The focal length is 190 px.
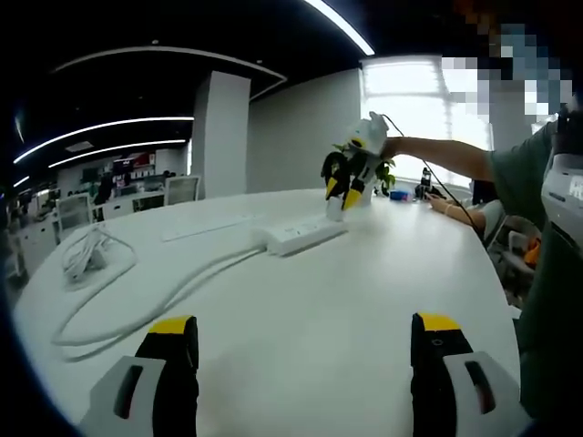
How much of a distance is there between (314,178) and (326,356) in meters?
2.831

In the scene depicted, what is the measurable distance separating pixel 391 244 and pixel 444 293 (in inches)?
6.88

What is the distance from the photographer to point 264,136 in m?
3.301

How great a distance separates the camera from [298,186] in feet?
9.995

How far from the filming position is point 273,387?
0.308 feet

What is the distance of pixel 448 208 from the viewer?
66.9cm

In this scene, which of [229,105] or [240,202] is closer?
[240,202]

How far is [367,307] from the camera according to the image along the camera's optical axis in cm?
17.6

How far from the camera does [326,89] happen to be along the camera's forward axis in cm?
229.2

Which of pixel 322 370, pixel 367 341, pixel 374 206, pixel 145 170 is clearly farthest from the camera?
pixel 145 170

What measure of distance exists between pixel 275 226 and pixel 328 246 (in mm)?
100

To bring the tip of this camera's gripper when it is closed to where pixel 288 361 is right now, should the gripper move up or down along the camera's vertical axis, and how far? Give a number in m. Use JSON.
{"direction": "down", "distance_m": 0.045}

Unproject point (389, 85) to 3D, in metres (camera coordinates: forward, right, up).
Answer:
(1.759, 1.151, 1.848)

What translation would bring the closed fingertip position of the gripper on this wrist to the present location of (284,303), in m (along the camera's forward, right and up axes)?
(0.060, -0.012, -0.024)

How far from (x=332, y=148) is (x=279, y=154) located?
1.063 m

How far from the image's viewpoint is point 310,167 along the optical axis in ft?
9.225

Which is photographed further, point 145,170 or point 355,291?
point 145,170

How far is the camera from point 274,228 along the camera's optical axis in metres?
0.332

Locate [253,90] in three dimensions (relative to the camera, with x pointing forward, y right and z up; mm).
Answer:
(2984, -895, 2709)

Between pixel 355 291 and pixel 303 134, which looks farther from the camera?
pixel 303 134

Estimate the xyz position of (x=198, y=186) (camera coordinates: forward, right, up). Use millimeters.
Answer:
(2003, -1187, 505)

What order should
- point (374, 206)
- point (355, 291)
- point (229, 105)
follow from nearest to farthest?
point (355, 291)
point (374, 206)
point (229, 105)

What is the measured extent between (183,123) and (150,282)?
20.017 ft

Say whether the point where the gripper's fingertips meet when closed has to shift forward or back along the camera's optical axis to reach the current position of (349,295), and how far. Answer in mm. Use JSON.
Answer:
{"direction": "forward", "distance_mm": 74}

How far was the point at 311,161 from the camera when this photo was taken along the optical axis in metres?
2.778

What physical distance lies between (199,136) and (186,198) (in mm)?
1304

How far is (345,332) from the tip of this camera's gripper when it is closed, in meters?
0.060
